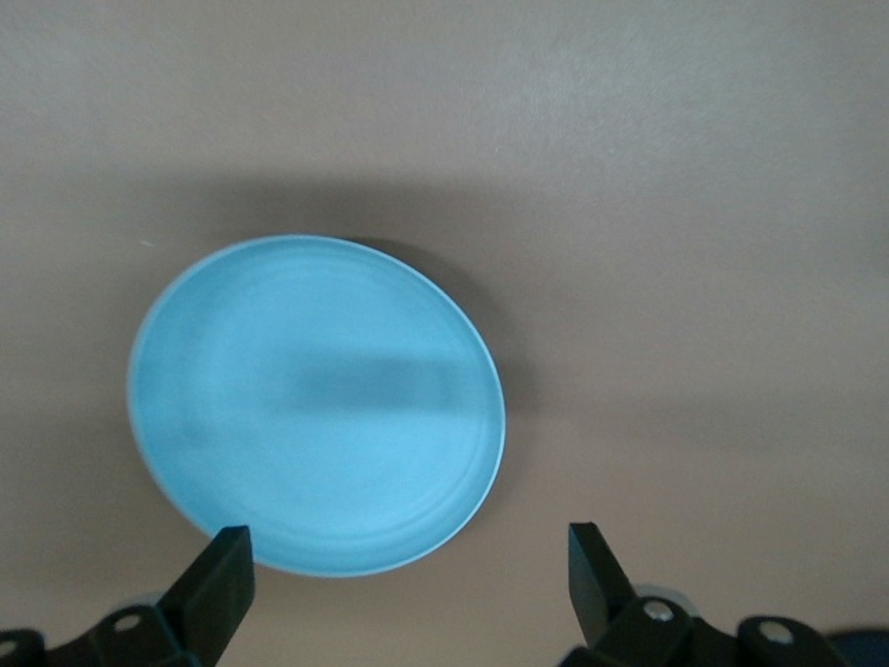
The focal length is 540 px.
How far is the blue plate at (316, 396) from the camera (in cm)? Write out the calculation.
Actual size ≈ 20.5 cm
Edge pixels: (150, 312), (483, 497)
Size in the image = sqrt((483 - 150)^2 + (497 - 312)^2) = 381 px
Depth = focal length * actual size / size in the image = 540 * 20.5 / 381 = 29.1 cm
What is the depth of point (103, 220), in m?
0.28
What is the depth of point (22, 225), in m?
0.29
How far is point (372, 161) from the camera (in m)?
0.27
